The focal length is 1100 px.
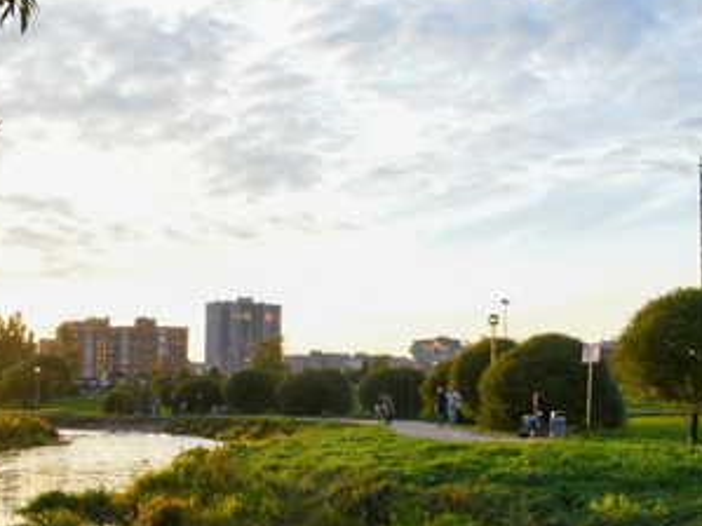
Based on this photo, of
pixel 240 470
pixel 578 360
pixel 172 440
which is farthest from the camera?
pixel 172 440

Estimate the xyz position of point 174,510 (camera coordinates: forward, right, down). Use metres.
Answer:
(21.47, -3.40, 4.83)

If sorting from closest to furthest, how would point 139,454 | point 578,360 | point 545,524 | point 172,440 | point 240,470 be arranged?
point 545,524, point 240,470, point 578,360, point 139,454, point 172,440

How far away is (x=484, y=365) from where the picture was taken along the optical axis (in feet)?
139

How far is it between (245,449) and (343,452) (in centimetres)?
889

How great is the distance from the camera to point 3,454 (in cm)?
4858

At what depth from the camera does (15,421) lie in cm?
5912

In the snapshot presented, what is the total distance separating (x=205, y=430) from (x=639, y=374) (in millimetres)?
39957

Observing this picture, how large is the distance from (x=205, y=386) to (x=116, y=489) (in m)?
51.5

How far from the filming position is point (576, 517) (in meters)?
15.9

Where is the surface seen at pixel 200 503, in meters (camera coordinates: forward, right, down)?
(22.22, -3.01, 4.86)

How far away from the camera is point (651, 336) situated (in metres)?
27.0

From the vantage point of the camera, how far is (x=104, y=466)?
3922cm

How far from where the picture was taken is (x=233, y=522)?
790 inches

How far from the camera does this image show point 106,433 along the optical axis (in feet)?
230

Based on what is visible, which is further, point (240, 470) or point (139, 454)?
point (139, 454)

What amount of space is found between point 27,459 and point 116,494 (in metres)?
21.0

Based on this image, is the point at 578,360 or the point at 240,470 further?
the point at 578,360

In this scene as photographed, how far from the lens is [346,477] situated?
2157cm

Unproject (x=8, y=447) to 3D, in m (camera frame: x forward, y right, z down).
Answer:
(52.93, -16.15, 8.78)

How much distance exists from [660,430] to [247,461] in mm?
12994

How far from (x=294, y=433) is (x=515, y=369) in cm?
1311
